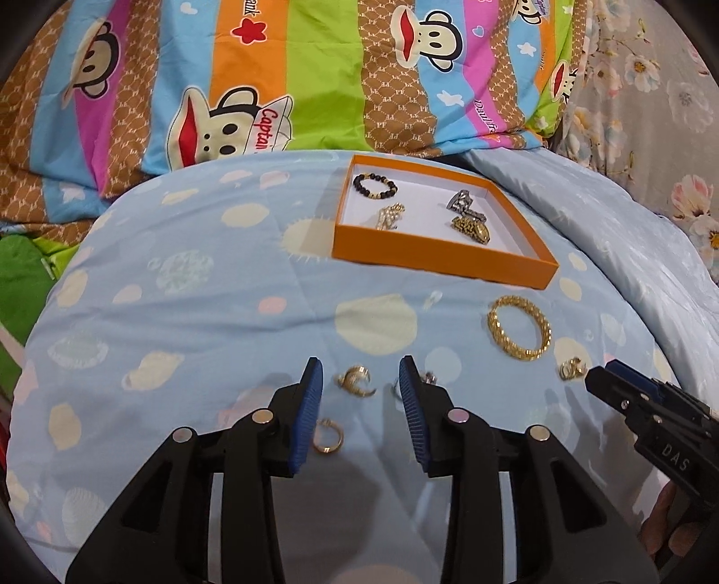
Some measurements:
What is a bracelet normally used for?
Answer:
It is worn around the wrist as jewelry.
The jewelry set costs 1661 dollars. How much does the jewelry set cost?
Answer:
1661 dollars
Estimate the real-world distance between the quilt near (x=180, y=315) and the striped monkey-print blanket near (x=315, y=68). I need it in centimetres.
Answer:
46.8 centimeters
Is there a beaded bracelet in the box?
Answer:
Yes, a dark beaded bracelet is in the box.
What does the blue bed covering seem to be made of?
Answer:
It seems to be made of soft woven fabric.
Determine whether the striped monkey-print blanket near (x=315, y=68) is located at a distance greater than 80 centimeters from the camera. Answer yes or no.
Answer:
no
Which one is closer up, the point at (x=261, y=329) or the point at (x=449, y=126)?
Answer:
the point at (x=261, y=329)
